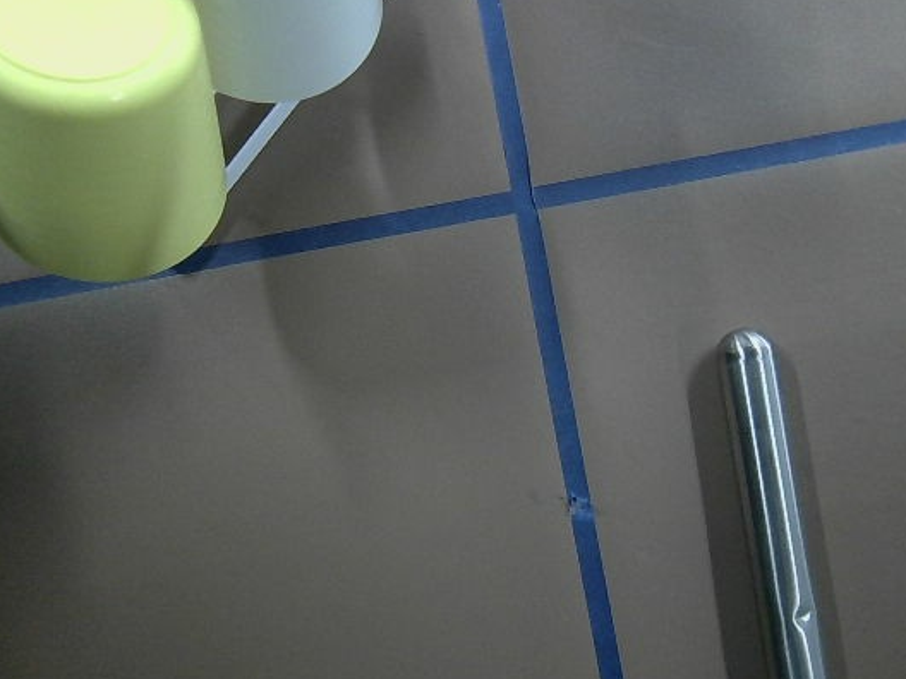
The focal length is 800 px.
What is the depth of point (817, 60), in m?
0.342
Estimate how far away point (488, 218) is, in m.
0.341
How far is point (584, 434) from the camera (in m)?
0.342
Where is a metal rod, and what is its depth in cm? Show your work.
Position in the image: (755, 405)
Edge pixels: (756, 542), (802, 534)
Span in pixels = sqrt((802 - 756)^2 + (542 - 534)^2) = 47 px
Real span ≈ 1.9 cm
Distance = focal length * real span / span in pixels = 800 * 1.9 / 47 = 32.3 cm
